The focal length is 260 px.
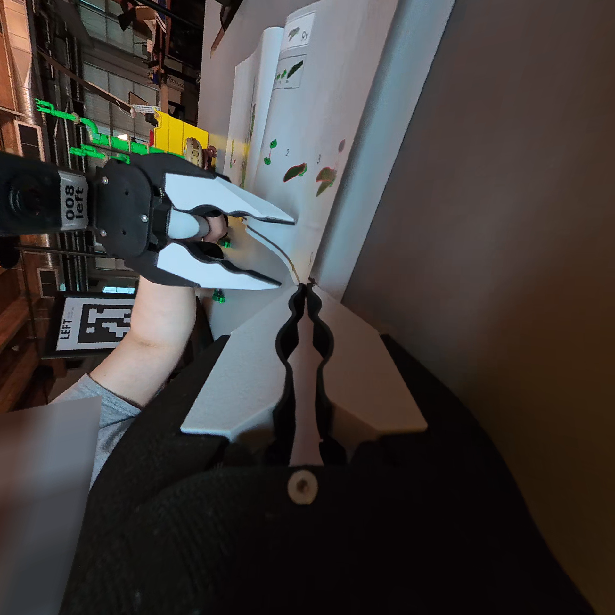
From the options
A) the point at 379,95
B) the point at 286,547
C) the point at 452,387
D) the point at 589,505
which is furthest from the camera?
the point at 379,95

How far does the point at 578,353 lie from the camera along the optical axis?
0.225 ft

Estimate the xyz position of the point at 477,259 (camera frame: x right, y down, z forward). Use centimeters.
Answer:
(6.0, -1.7, 9.1)

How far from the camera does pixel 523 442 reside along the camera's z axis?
7.8 centimetres

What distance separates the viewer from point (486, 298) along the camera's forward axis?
0.289ft

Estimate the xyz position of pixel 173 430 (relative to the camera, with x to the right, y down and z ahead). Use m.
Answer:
(-0.033, 0.031, 0.064)

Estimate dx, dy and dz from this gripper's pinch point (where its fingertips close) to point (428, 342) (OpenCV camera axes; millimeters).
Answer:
(51, 27, -47)

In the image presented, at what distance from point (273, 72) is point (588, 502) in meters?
0.334

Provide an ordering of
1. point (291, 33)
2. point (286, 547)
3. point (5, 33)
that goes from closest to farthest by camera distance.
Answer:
1. point (286, 547)
2. point (291, 33)
3. point (5, 33)

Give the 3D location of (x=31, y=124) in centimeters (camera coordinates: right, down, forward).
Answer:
(-479.9, -318.0, 448.2)

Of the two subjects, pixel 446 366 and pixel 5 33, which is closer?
pixel 446 366

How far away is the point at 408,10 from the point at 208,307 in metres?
0.495

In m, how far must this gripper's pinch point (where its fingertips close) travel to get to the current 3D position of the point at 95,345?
0.942

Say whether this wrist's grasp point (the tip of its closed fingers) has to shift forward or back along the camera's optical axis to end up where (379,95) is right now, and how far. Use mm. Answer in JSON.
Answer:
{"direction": "back", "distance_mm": 22}

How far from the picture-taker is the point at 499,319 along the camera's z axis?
0.085 m

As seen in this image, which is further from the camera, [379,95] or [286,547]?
[379,95]

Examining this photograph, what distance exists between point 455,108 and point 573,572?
5.90 inches

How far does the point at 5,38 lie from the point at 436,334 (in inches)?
309.13

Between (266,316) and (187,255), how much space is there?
13.3 centimetres

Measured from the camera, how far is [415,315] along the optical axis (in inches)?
4.40

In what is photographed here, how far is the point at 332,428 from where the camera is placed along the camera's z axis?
0.237 feet

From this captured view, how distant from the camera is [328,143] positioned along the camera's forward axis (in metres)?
0.170

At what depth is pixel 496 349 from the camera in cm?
8.5

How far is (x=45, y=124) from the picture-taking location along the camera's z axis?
15.398 feet

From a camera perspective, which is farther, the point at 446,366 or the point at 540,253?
the point at 446,366

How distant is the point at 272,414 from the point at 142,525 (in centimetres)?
3.2

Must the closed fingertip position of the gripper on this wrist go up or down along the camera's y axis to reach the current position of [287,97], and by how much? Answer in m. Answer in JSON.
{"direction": "up", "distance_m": 0.162}
